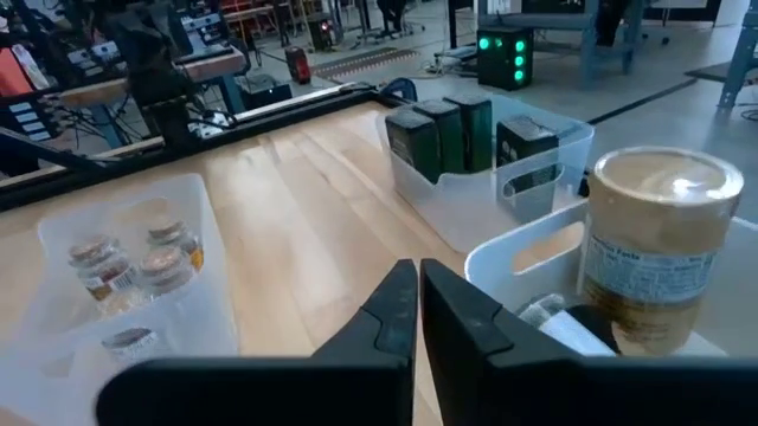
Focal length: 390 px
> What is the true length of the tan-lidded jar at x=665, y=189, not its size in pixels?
Best guess, 9.4 cm.
